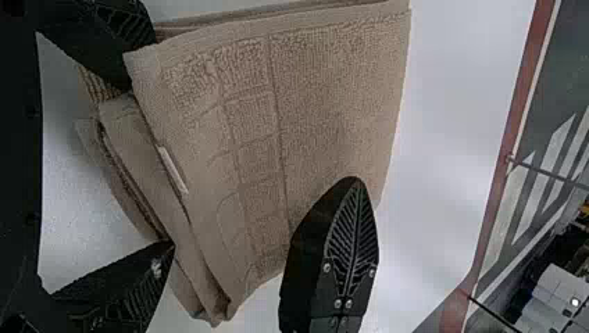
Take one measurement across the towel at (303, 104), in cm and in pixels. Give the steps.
True span ≈ 20.4 cm
Endpoints: (127, 212), (407, 41)
Span in pixels = √((407 - 127)² + (212 - 41)²) = 328 px
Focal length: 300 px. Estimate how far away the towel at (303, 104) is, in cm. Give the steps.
Depth = focal length · true span / span in pixels = 300 · 20.4 / 328 = 18.7 cm
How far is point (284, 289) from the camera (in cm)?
17.1
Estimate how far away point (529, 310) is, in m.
6.806
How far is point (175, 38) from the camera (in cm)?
13.3
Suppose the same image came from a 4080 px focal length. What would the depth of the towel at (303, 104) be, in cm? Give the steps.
Depth = focal length · true span / span in pixels = 4080 · 20.4 / 328 = 253.8 cm
